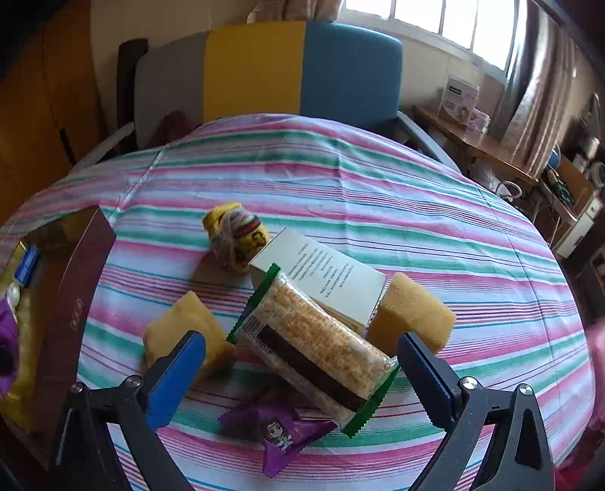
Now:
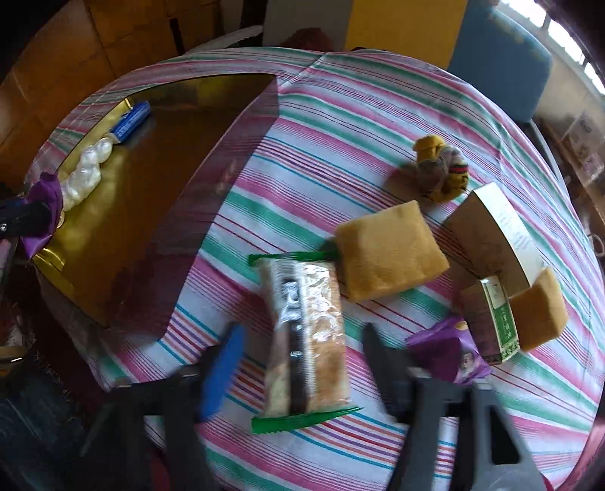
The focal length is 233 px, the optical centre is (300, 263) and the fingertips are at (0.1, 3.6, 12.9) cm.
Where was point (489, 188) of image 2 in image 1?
[281, 237]
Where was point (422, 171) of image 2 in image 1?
[216, 247]
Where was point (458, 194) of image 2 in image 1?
[257, 254]
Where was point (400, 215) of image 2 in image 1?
[177, 311]
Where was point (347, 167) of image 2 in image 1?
[162, 271]
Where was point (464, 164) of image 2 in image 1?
[251, 220]
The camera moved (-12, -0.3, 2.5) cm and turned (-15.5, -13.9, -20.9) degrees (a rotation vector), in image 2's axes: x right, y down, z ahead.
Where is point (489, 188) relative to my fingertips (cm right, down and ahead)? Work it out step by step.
Match in image 1: (281, 237)
Lens distortion: too large to triangulate
Depth by eye ≈ 14.9 cm
Right of the camera ≈ 17.0 cm
Down from the camera ≈ -6.8 cm
Offset = (right, down, depth) - fingertips = (17.0, -6.8, 14.9) - (0.1, 3.6, 12.9) = (16.9, -10.4, 2.0) cm
If I closed now, would that point be between the fingertips? no
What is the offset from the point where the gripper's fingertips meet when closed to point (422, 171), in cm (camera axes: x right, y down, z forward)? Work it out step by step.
Match in image 1: (216, 247)
Lens distortion: too large to triangulate
Depth by eye ≈ 17.8 cm
Right of the camera ≈ 11.1 cm
Down from the camera ≈ -8.4 cm
Offset = (right, down, depth) - fingertips = (11.1, -8.4, 17.8) - (0.1, 3.6, 12.9) = (11.0, -12.0, 4.9) cm
If I closed now, would that point be between the fingertips? no
